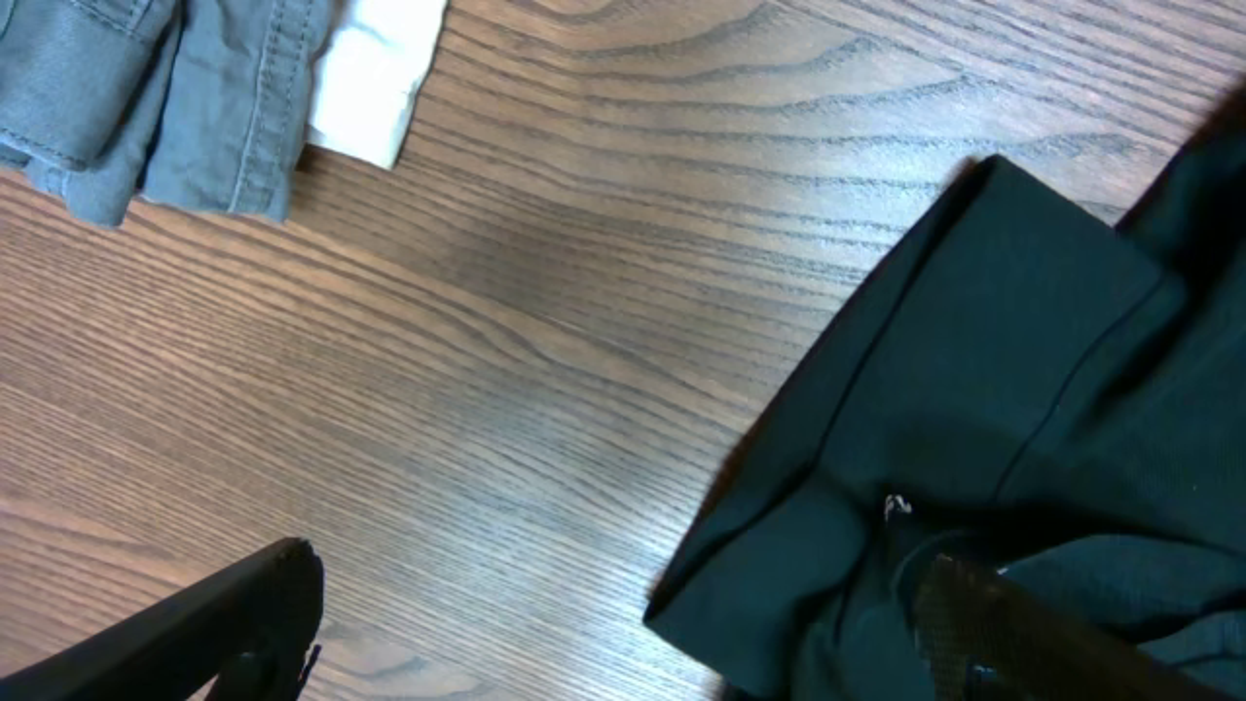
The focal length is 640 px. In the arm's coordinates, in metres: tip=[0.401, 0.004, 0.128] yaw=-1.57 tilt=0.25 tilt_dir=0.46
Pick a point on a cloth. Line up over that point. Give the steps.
Cloth: at (1009, 392)
Going straight down, the gripper lands at: (666, 362)
Offset right in the picture ≈ 0.113 m
Offset up in the picture ≈ -0.003 m
Picture right, in the arm's axes = (cos(yaw), sin(yaw)) = (cos(-1.57), sin(-1.57)) = (0.001, -1.000)
Picture up, in the arm's axes = (-sin(yaw), cos(yaw)) = (1.000, 0.001)
Move = offset right × picture right + offset up × picture up = 0.113 × (0.001, -1.000) + (-0.003) × (1.000, 0.001) = (-0.003, -0.113) m
Target = tip + move = (0.401, 0.004) + (-0.003, -0.113) = (0.398, -0.109) m
Distance to move = √((-0.003)² + (-0.113)²) = 0.113 m
Lined up already (within 0.02 m)? 0.113 ≥ 0.02, so no
